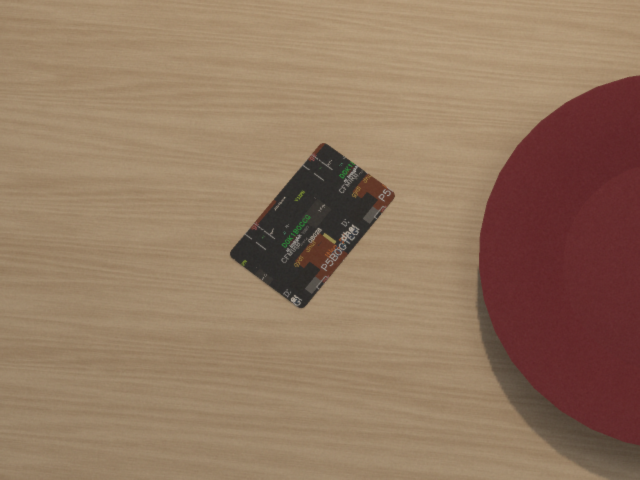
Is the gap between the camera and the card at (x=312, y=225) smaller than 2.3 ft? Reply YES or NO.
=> NO.
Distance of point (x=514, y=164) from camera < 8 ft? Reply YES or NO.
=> YES.
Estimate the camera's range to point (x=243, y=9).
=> Point (x=243, y=9) sits about 4.2 ft away.
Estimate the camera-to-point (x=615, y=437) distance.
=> It's roughly 3.8 ft from the lens.
